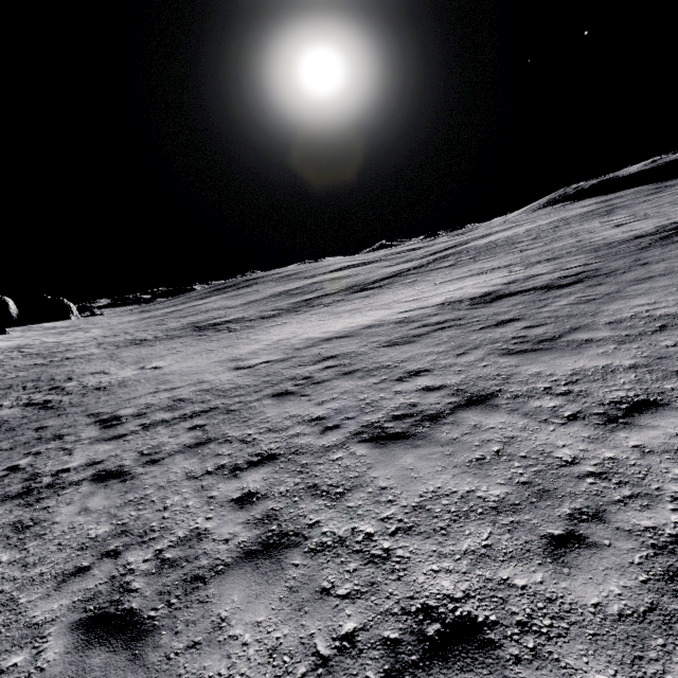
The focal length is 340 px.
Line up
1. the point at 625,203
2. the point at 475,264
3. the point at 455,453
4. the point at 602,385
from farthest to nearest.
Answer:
the point at 625,203, the point at 475,264, the point at 602,385, the point at 455,453

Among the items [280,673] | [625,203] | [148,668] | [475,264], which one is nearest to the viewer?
[280,673]

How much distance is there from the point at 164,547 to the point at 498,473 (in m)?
4.46

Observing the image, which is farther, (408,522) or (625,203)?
(625,203)

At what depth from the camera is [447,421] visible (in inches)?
225

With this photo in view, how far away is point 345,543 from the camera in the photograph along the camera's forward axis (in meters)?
3.79

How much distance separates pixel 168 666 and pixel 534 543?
3.49m

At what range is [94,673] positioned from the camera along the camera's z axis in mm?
3123

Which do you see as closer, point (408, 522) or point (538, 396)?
point (408, 522)

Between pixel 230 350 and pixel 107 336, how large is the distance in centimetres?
2805

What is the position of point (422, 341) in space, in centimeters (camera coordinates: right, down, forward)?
(264, 8, 1074)

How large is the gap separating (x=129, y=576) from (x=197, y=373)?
11.0 m

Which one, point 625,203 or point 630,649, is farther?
point 625,203

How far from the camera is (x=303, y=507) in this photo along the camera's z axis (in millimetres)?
4555

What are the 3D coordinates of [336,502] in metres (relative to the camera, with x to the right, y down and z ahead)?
(-0.04, 2.17, 4.48)

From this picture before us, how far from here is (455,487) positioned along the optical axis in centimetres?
416

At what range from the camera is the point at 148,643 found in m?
3.26

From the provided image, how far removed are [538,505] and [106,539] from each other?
5.87 metres

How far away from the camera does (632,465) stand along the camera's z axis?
3.75 m

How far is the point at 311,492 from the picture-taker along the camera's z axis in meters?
4.83

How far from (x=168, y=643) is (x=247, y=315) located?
29.9 metres

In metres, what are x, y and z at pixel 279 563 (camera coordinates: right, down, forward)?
(-0.67, 2.50, 3.78)

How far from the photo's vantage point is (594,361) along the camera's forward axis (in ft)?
20.8
